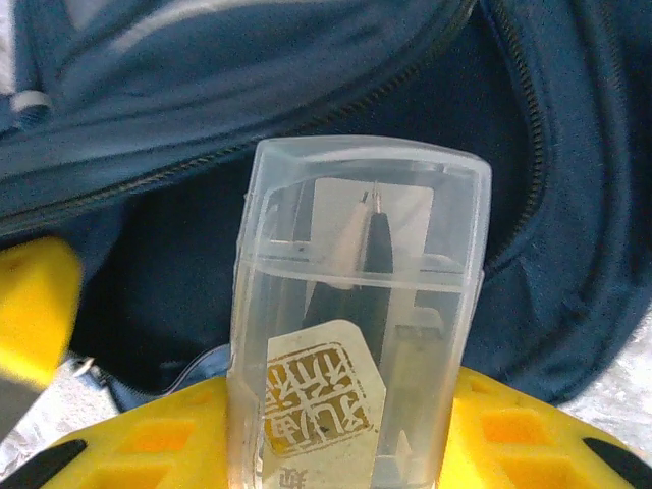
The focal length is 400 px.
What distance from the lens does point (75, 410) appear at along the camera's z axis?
374 millimetres

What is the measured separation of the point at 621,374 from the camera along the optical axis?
8.10 inches

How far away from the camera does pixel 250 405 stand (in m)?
0.079

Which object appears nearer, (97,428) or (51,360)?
(97,428)

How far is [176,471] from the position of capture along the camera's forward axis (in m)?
0.057

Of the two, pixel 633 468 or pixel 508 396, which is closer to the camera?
pixel 633 468

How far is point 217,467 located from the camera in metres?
0.058

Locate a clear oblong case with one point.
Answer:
[357, 306]

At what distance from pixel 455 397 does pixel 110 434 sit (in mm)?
62

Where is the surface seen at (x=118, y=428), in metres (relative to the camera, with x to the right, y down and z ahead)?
(-0.036, 0.032, 0.068)

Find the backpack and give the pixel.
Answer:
(549, 254)

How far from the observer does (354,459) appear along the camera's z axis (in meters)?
0.072

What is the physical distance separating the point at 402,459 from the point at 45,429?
1.524 feet

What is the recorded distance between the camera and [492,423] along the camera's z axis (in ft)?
0.231

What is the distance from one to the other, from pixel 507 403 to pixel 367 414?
1.04 inches

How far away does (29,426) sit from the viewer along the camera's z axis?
405 millimetres

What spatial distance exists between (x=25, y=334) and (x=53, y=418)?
377 millimetres

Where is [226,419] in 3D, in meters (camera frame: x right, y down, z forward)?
(-0.018, 0.031, 0.070)
